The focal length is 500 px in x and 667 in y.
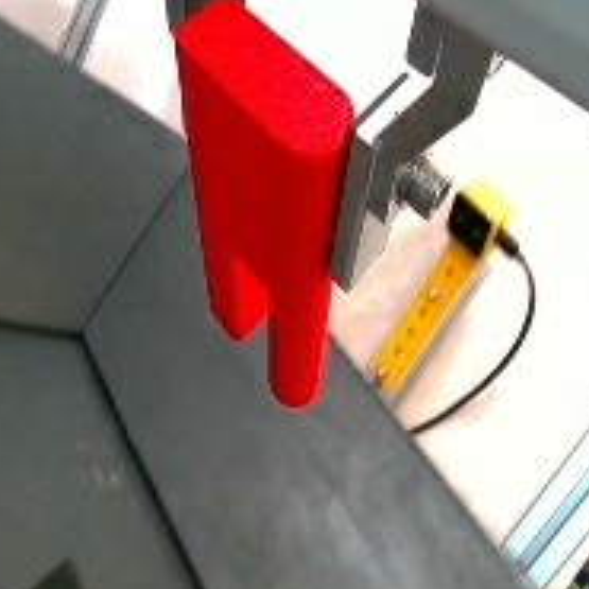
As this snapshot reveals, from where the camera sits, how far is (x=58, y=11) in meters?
0.92

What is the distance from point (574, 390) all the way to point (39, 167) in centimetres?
51.9

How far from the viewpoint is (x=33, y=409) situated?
1.266 ft

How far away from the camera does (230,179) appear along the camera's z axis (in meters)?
0.13

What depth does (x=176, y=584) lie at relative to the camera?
375mm

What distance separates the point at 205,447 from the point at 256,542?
0.08 m

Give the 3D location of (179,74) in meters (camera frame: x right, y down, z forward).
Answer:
(-0.030, -0.044, 0.129)

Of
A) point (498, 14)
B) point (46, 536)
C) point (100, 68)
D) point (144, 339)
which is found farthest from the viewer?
point (100, 68)

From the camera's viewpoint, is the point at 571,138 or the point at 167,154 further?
the point at 167,154

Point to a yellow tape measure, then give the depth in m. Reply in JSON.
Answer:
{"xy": [437, 284], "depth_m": 0.512}

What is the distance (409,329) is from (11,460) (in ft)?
1.23

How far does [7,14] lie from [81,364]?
26.72 inches

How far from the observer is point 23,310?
0.43 meters

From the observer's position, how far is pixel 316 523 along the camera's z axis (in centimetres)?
40.8

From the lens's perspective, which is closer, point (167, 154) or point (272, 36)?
point (272, 36)

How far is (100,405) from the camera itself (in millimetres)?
447

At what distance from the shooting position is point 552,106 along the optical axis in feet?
1.71

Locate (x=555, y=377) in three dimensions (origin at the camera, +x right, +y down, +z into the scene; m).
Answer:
(0.242, 0.058, 0.490)
